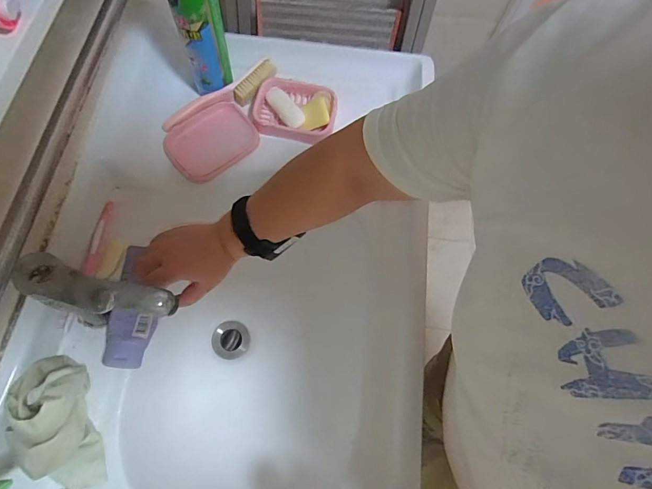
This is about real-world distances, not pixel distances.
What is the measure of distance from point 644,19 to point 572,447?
0.208 metres

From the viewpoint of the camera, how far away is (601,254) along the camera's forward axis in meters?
0.208

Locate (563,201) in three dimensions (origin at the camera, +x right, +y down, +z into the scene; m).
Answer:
(0.125, -0.023, 0.221)

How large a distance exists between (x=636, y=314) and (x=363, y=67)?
57.0 cm

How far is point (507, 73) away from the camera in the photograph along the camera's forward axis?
23.5 centimetres

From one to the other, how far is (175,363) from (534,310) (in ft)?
1.696

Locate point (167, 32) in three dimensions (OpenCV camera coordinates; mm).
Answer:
(-255, -340, 637)

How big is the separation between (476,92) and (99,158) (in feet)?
1.570

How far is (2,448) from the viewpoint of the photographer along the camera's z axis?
40.4 centimetres

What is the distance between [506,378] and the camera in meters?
0.253

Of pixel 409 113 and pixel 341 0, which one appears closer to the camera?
pixel 409 113

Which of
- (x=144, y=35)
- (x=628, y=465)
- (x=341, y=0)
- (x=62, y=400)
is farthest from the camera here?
(x=341, y=0)

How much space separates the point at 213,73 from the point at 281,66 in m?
0.123

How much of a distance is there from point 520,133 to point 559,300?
9.5 cm

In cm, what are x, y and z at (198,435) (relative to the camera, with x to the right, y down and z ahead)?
(-17.3, 25.9, 54.0)

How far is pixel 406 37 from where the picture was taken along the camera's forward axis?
3.087ft

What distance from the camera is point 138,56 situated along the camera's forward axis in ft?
1.964

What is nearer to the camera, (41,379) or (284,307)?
(41,379)

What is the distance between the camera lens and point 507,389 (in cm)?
25.1

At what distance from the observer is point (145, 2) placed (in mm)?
614

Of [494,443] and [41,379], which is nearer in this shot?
[494,443]

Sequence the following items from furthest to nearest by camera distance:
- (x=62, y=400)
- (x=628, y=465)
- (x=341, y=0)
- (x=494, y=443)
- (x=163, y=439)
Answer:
(x=341, y=0), (x=163, y=439), (x=62, y=400), (x=494, y=443), (x=628, y=465)

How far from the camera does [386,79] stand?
669 mm
